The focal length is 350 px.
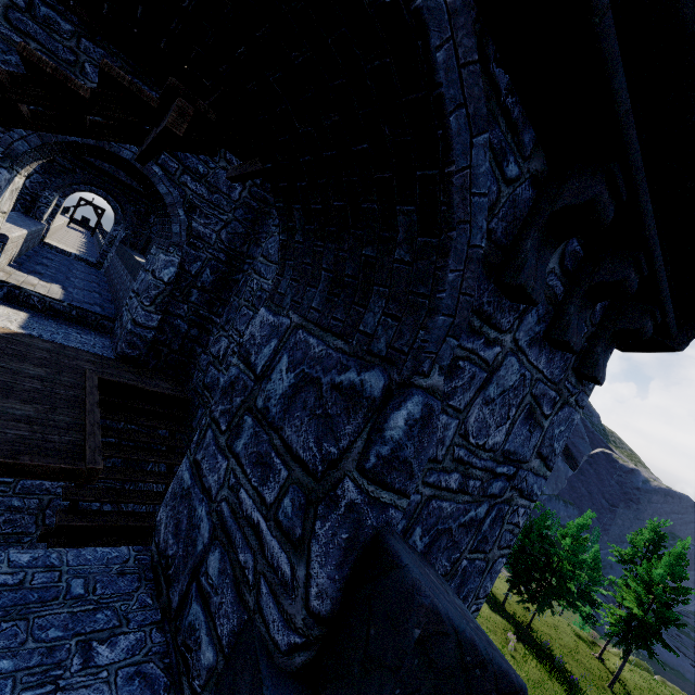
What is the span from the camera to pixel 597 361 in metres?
3.45

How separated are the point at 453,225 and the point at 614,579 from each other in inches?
1740

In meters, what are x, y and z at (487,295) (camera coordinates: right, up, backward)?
(0.92, 0.34, -2.29)

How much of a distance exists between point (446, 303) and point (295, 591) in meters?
1.87

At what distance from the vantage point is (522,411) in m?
3.14

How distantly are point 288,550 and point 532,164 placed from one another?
9.30ft

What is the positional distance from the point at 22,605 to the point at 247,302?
240 inches

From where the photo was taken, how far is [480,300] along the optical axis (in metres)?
2.26

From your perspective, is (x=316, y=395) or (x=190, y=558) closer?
(x=316, y=395)

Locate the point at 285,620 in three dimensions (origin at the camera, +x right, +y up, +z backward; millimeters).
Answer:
(-362, -1583, -2014)

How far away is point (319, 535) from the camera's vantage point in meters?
2.04

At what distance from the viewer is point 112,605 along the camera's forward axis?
9.39 ft

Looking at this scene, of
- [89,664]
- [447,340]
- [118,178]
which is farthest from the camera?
[118,178]

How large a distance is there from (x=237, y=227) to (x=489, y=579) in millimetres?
8754

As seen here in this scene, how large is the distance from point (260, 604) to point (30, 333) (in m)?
8.12

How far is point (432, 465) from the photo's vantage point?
8.30ft

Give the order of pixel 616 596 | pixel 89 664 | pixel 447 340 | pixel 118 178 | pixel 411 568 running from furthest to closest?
pixel 616 596 > pixel 118 178 > pixel 89 664 > pixel 447 340 > pixel 411 568

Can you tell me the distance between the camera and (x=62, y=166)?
15.3 m

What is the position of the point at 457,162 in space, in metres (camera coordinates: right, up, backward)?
(0.53, 0.89, -1.67)

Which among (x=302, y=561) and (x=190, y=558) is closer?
(x=302, y=561)

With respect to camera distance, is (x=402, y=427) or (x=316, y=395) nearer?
(x=402, y=427)

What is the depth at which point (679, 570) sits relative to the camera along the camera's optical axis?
26.4 metres

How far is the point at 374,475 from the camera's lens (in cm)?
195
